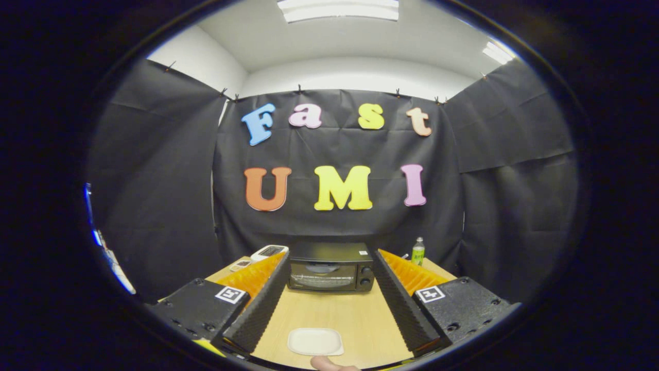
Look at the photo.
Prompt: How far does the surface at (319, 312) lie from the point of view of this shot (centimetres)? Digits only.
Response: 42.6

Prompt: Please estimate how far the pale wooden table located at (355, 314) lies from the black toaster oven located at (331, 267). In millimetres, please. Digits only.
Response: 216

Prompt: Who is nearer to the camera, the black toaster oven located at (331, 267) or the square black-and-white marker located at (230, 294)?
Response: square black-and-white marker

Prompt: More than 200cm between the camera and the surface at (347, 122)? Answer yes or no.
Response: No

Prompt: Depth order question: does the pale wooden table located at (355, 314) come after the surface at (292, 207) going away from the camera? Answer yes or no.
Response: No

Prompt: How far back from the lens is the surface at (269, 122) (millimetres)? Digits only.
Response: 1102

